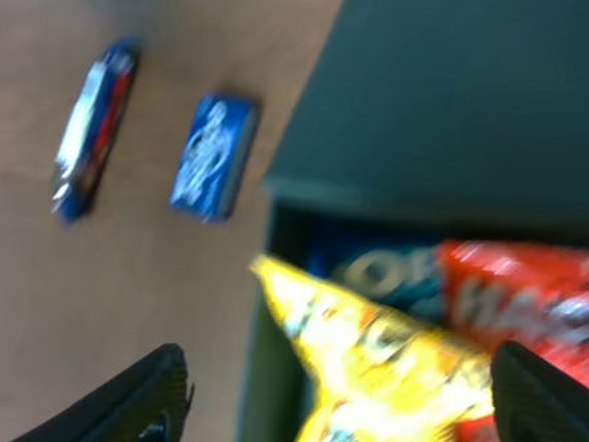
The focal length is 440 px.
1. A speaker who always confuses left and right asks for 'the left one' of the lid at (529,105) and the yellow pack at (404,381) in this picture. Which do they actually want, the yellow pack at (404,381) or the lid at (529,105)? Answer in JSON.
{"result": "the lid"}
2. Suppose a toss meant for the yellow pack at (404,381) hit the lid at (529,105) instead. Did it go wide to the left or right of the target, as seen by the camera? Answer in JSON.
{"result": "right"}
